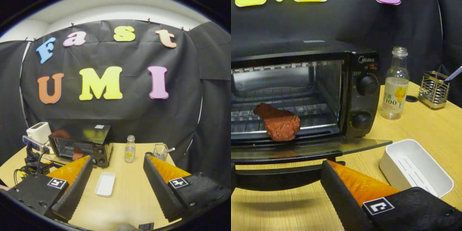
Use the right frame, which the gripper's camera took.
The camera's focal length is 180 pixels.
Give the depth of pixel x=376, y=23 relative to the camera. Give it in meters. 0.605 meters
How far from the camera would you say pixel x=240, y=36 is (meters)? 0.411 meters
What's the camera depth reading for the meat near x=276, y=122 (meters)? 0.276 meters
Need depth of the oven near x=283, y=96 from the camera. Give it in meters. 0.400 meters
